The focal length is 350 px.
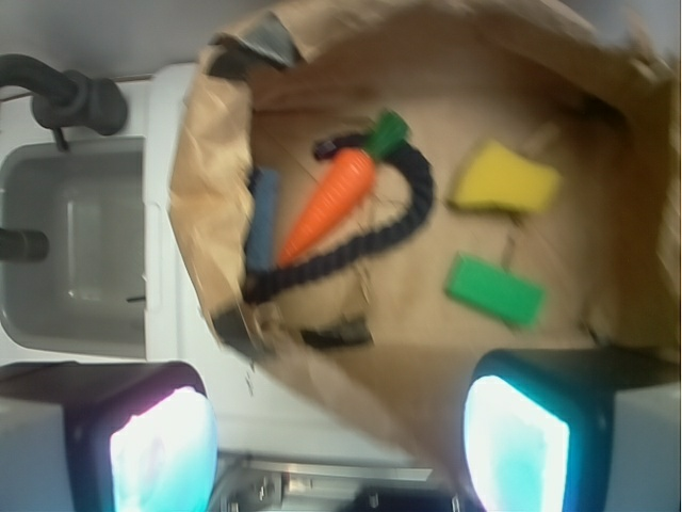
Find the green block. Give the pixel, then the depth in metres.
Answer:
(493, 289), 0.235 metres

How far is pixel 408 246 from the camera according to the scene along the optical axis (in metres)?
0.254

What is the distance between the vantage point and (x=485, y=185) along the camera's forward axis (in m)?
0.218

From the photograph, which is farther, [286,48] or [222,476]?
[222,476]

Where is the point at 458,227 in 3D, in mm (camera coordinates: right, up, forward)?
(97, 24, 251)

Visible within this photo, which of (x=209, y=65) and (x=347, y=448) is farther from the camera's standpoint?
(x=347, y=448)

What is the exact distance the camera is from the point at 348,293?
9.72 inches

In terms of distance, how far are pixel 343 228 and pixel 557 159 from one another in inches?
6.21

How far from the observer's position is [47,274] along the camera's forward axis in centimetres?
35.0

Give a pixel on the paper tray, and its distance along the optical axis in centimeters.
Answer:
(203, 181), 15.4 centimeters

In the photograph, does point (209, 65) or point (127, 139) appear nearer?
point (209, 65)

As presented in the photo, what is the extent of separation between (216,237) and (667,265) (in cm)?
20.6

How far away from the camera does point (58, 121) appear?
0.256 m

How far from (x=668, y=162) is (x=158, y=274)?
0.319 metres

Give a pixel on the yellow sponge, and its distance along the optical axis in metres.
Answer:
[504,180], 0.213 metres

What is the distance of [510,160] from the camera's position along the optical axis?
208mm

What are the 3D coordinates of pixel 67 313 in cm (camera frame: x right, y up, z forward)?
(-26.8, -5.4, 35.2)

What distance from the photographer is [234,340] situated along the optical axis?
142mm

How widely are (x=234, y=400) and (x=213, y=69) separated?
0.738 ft

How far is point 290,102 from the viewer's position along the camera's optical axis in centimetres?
25.1
